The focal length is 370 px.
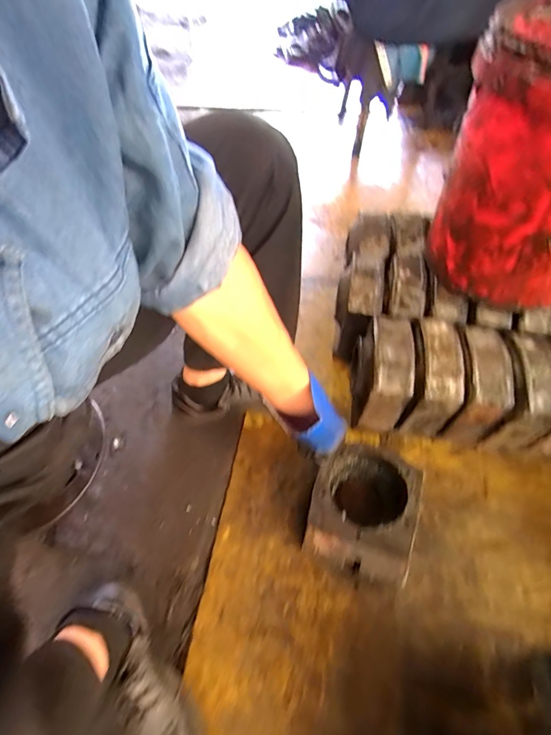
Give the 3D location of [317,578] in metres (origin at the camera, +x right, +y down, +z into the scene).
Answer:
(0.066, 0.329, 0.581)

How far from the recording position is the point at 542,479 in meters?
0.659

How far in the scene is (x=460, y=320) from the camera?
2.205 feet

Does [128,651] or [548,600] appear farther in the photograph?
[548,600]

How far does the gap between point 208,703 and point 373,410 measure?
47.0 centimetres

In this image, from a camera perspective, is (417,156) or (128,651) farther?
(417,156)

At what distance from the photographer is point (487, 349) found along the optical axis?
599 millimetres

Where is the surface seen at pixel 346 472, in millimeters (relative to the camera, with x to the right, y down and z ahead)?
(126, 187, 664)

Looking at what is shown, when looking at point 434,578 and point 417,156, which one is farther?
point 417,156

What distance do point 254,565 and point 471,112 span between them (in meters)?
0.757

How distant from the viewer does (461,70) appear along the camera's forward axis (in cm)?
108.9

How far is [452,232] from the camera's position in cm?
61.6

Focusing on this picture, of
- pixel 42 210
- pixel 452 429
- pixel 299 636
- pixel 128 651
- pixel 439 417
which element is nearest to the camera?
pixel 42 210

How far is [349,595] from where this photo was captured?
1.878ft

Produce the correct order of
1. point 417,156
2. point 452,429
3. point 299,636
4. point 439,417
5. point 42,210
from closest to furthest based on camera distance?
1. point 42,210
2. point 299,636
3. point 439,417
4. point 452,429
5. point 417,156

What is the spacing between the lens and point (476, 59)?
50.1 cm

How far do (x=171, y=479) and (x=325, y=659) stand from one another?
1.192 feet

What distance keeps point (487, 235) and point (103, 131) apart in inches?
21.13

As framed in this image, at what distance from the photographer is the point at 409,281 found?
703 millimetres

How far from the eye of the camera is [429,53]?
3.742 feet

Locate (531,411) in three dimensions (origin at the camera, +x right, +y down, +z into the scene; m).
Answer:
(0.390, 0.066, 0.567)

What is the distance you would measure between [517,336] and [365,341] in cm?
25.4

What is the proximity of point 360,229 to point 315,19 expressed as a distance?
1.642 metres
